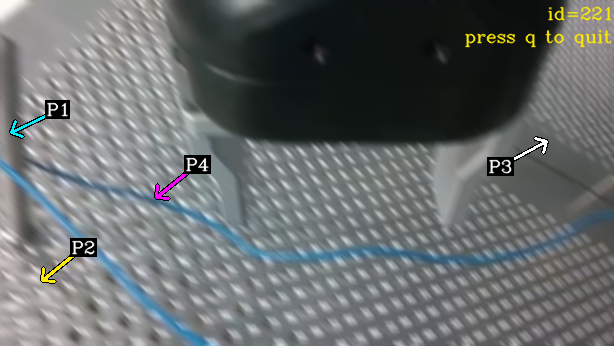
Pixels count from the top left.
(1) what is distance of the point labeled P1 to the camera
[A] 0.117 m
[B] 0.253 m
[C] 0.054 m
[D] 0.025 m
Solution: [B] 0.253 m
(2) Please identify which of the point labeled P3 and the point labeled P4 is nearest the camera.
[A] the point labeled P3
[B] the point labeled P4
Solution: [B] the point labeled P4
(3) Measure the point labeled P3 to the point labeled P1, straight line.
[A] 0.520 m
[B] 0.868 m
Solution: [A] 0.520 m
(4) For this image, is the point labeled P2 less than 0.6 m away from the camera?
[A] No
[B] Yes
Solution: [B] Yes
